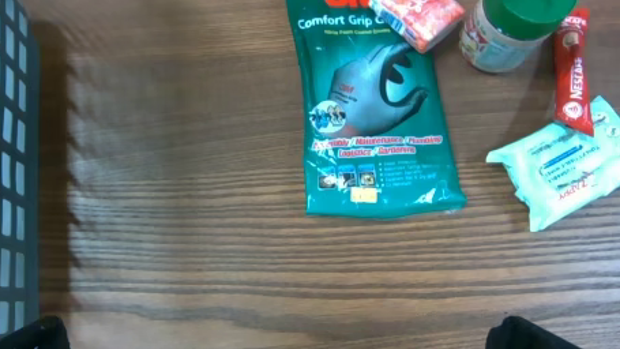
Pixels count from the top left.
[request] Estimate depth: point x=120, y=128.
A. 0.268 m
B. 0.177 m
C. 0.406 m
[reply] C.
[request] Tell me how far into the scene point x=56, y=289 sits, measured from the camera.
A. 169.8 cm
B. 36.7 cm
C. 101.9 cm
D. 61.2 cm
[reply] B.
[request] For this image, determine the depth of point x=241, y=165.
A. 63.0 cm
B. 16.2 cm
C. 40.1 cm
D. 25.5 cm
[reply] C.
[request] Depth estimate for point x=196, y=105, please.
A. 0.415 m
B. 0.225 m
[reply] A.
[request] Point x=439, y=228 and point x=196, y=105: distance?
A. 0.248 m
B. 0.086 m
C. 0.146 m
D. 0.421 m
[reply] A.
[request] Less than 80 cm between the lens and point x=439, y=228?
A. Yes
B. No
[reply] A.
